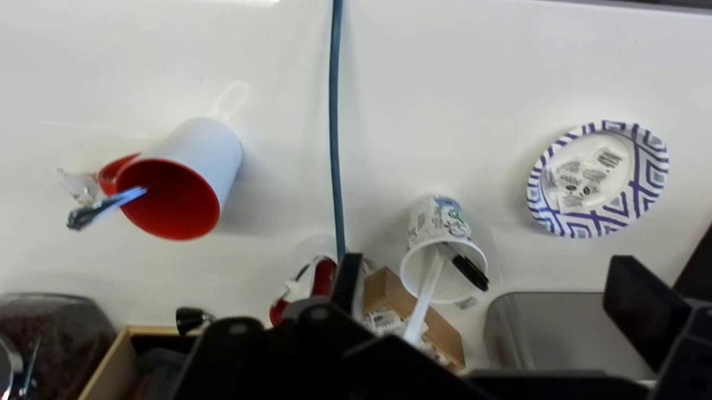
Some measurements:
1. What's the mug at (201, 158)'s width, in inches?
about 3.5 in
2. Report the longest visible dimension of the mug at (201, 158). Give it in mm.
about 129 mm
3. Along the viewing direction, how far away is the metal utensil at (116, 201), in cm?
about 39.9 cm
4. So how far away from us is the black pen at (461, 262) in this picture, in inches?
about 18.0 in
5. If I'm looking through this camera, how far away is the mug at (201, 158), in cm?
about 40.8 cm
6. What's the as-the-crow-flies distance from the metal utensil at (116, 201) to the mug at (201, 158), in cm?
about 8.2 cm
